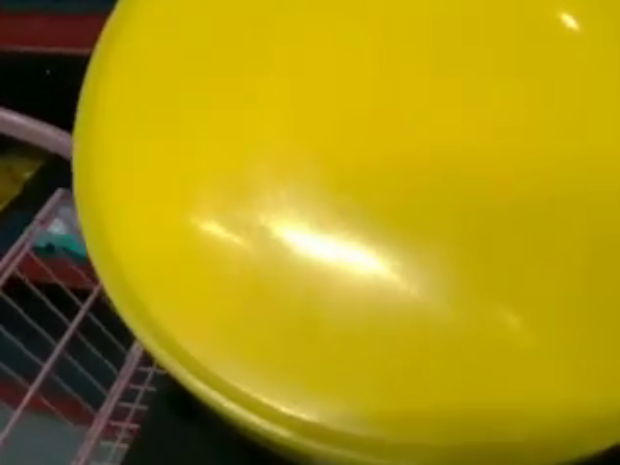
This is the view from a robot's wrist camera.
The camera is separated from the spot at pixel (x=40, y=186) by 45.9 inches.
The camera is separated from the spot at pixel (x=81, y=12) by 27.8 inches.
The camera is separated from the spot at pixel (x=44, y=165) by 47.4 inches.
The camera is separated from the spot at pixel (x=57, y=6) by 28.3 inches.
The real-world distance between the spot at pixel (x=40, y=186) and the spot at pixel (x=44, y=165) is approximately 2.3 inches.
Straight-line distance, the spot at pixel (x=57, y=6) to the spot at pixel (x=81, y=12): 1.4 inches.
